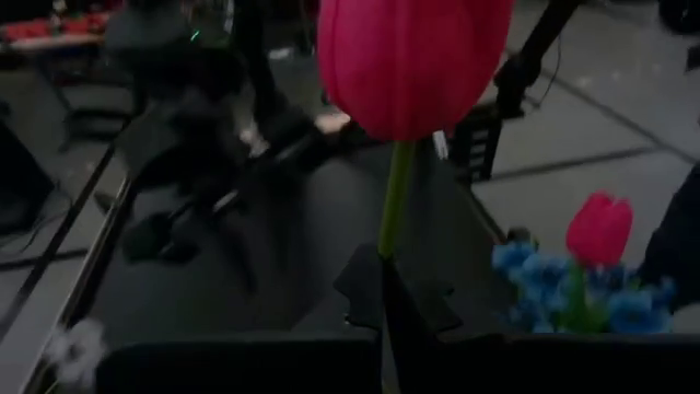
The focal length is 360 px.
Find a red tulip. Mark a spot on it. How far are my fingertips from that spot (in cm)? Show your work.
Where the fingertips would meet: pixel (385, 262), depth ≈ 11.0 cm
Red tulip: pixel (409, 50), depth ≈ 7.1 cm
Forward = object depth - fingertip depth = 7.1 - 11.0 = -3.9 cm
Right of the fingertips ≈ 0.1 cm
Down from the fingertips ≈ -4.9 cm
Total distance = √(forward² + right² + down²) = √((-3.9)² + 0.1² + (-4.9)²) = 6.3 cm
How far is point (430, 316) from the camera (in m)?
0.063
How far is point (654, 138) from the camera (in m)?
2.266
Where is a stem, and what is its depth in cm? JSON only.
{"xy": [405, 147], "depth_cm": 8.8}
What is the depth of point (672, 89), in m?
2.696
